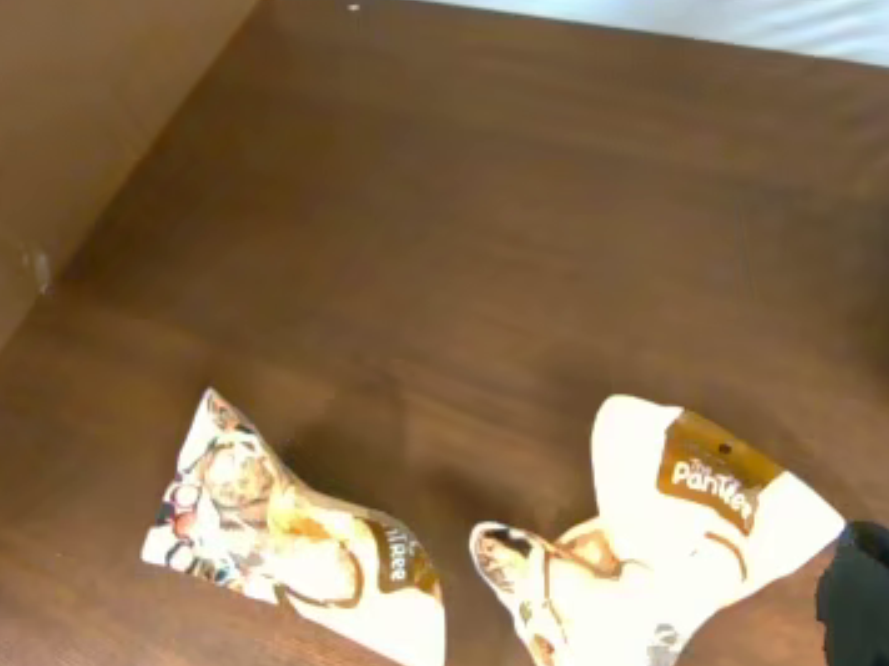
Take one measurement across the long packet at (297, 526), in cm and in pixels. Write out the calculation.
Physical size ≈ 18.0 cm
Edge pixels: (176, 474), (438, 586)
Apparent size = sqrt((438 - 176)^2 + (586 - 474)^2) = 285 px
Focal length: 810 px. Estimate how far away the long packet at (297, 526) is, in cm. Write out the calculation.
Depth = focal length * physical size / apparent size = 810 * 18.0 / 285 = 51.2 cm
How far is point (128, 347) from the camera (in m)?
0.648
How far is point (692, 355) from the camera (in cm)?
56.5
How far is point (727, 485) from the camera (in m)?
0.468
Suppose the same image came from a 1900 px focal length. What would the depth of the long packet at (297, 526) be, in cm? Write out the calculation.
Depth = focal length * physical size / apparent size = 1900 * 18.0 / 285 = 120.0 cm
